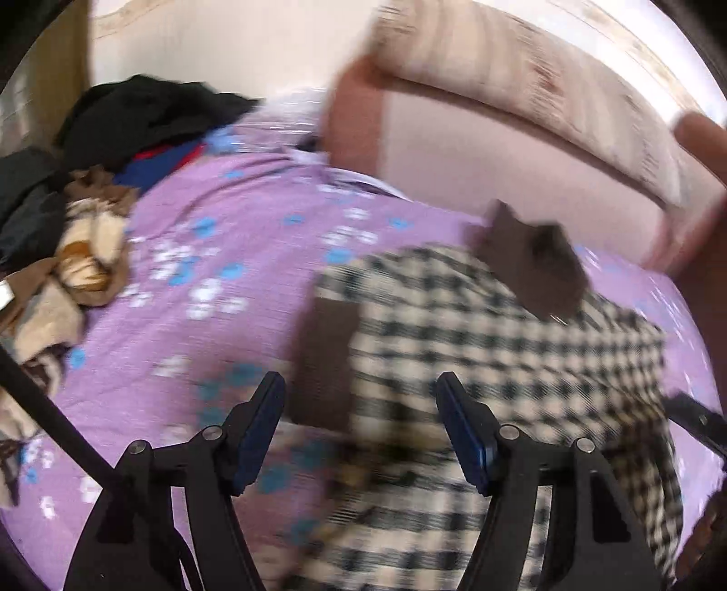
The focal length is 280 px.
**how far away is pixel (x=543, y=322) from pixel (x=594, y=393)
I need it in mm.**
approximately 88 mm

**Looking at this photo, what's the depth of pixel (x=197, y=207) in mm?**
approximately 276 mm

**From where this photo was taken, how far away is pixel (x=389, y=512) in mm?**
approximately 128 mm

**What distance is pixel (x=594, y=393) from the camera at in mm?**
approximately 175 mm

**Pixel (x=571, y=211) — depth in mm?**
approximately 360 mm

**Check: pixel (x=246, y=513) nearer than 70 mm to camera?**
nope

